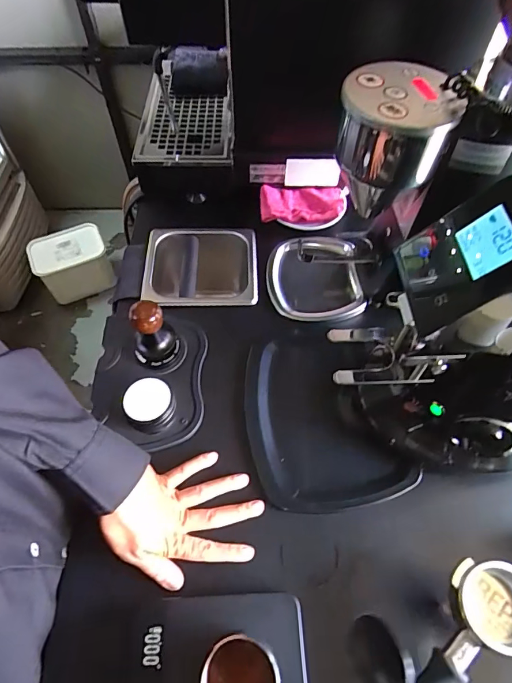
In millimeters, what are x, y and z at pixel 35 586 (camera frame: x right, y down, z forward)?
(-187, 208, 357)

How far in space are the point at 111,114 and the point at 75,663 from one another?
1.711 m

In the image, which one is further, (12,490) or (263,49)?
(263,49)

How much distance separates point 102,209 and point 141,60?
79.1 centimetres

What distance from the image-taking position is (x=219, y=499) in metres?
0.481

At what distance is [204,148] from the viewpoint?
710 mm

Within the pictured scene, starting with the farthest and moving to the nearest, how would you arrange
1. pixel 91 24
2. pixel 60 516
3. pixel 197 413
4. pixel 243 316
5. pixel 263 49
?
pixel 91 24 > pixel 263 49 > pixel 243 316 > pixel 197 413 > pixel 60 516

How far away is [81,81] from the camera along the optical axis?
1.487 metres

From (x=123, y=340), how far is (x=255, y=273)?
0.723 feet

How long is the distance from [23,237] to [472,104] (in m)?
1.674

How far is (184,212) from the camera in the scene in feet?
2.532

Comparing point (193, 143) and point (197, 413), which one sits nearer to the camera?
point (197, 413)

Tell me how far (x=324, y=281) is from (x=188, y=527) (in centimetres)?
45.4

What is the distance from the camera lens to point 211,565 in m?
0.445

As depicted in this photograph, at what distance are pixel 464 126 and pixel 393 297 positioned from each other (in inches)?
6.96

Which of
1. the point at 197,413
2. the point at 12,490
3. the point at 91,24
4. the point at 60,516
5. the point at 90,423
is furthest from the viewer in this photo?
the point at 91,24

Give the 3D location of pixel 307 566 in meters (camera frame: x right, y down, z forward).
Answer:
(0.054, 0.238, 0.446)

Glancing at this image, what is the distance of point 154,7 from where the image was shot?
794 mm

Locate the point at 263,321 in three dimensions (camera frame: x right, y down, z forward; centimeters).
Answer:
(1.2, -2.9, 62.1)

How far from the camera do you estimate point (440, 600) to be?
0.427m

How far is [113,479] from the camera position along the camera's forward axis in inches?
15.17

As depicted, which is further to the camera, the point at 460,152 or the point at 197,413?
the point at 197,413

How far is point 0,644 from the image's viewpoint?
29.8 cm
